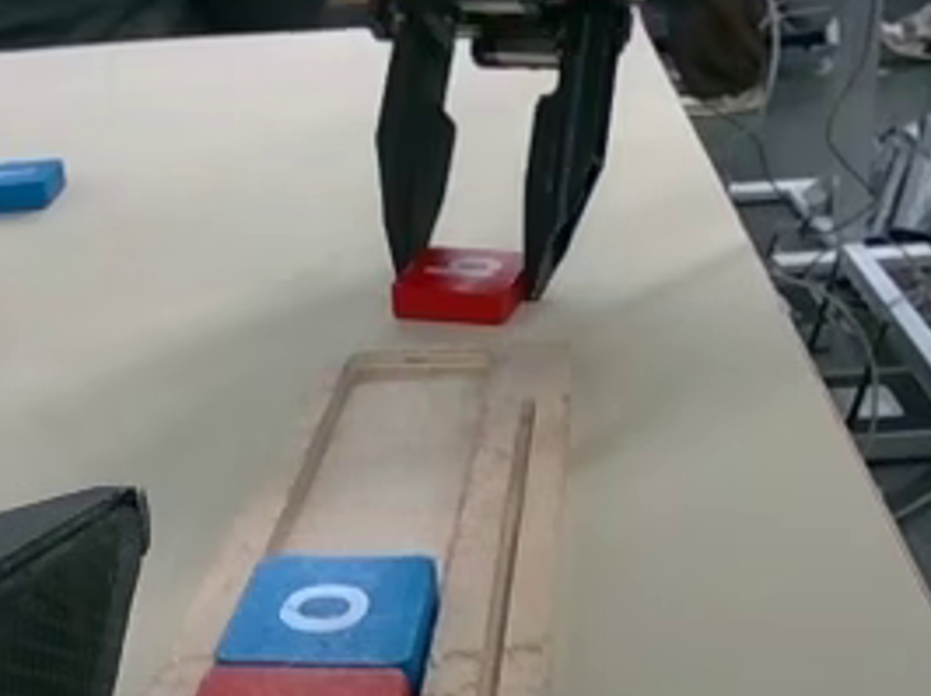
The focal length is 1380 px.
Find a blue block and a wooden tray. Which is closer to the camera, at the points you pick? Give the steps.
Blue block: at (316, 610), depth ≈ 21.3 cm
Wooden tray: at (432, 449), depth ≈ 27.3 cm
Compare the depths: 21.3 < 27.3
Answer: blue block
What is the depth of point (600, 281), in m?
0.358
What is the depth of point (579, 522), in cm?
25.3
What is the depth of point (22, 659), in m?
0.077
